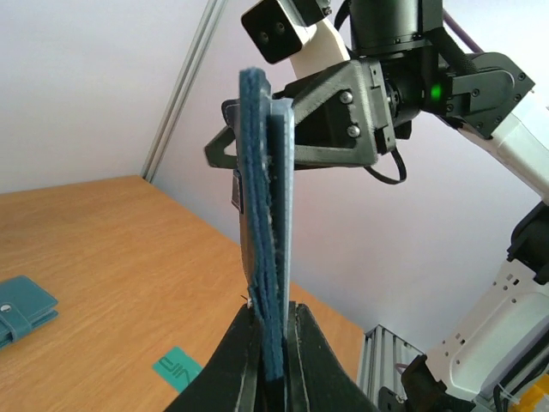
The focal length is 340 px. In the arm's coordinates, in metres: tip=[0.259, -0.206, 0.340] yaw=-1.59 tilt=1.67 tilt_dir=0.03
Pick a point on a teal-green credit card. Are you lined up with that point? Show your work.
Teal-green credit card: pixel (176, 366)
Spot straight below the gripper: below the picture
Gap right in the picture: about 0.007 m
Gap up in the picture: about 0.276 m
Picture right, in the arm's axes = (cos(yaw), sin(yaw)) = (cos(-1.59), sin(-1.59)) = (-0.019, -1.000)
Picture up, in the arm's axes = (-sin(yaw), cos(yaw)) = (1.000, -0.019)
Move = gap right * picture right + gap up * picture up = 0.007 * (-0.019, -1.000) + 0.276 * (1.000, -0.019) = (0.276, -0.012) m
New position = tip + move = (0.259, -0.206) + (0.276, -0.012) = (0.535, -0.218) m
Length of the move = sqrt(0.276^2 + (-0.012)^2) = 0.276 m
Lined up (within 0.02 m)? 0.276 >= 0.02, so no
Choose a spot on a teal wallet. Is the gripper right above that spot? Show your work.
Teal wallet: pixel (27, 306)
Spot straight below the gripper: below the picture
Gap right in the picture: about -0.191 m
Gap up in the picture: about 0.257 m
Picture right, in the arm's axes = (cos(yaw), sin(yaw)) = (cos(-1.59), sin(-1.59)) = (-0.019, -1.000)
Picture up, in the arm's axes = (-sin(yaw), cos(yaw)) = (1.000, -0.019)
Move = gap right * picture right + gap up * picture up = -0.191 * (-0.019, -1.000) + 0.257 * (1.000, -0.019) = (0.261, 0.186) m
New position = tip + move = (0.259, -0.206) + (0.261, 0.186) = (0.520, -0.020) m
Length of the move = sqrt(0.261^2 + 0.186^2) = 0.320 m
Lined up (within 0.02 m)? 0.320 >= 0.02, so no
